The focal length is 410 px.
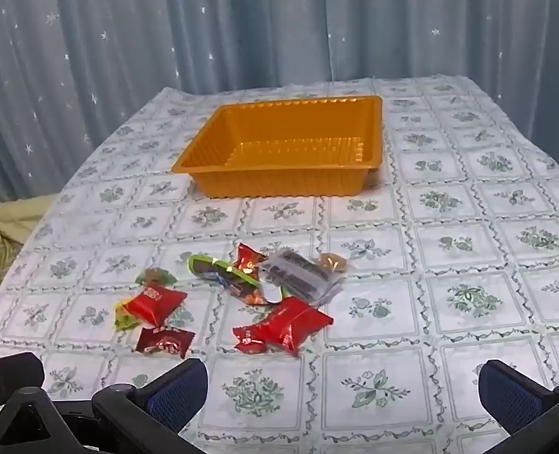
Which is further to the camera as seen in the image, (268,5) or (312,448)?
(268,5)

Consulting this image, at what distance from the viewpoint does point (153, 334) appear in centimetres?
38.3

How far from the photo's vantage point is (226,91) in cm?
100.6

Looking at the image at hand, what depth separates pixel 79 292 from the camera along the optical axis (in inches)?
18.58

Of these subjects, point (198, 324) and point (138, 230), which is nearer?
point (198, 324)

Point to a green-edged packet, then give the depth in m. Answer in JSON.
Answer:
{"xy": [220, 270], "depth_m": 0.414}

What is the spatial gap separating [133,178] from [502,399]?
682 mm

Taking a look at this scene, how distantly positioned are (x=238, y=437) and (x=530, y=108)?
44.24 inches

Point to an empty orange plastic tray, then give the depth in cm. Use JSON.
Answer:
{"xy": [212, 171], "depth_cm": 52.3}

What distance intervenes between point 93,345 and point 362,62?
2.876 feet

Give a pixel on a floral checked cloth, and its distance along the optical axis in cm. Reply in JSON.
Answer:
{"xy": [511, 224], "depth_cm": 43.8}

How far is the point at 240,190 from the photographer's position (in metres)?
0.562

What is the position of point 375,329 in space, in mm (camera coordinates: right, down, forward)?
(85, 91, 357)

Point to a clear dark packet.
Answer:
(297, 277)

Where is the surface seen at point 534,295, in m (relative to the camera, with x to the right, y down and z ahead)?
(0.246, 0.064, 0.344)

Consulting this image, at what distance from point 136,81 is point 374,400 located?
102.6 centimetres

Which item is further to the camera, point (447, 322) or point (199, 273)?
point (199, 273)

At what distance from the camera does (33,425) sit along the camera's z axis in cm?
7.2

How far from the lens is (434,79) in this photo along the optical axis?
0.887 meters

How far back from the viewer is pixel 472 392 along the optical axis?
11.13 inches

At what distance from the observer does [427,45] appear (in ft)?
2.941
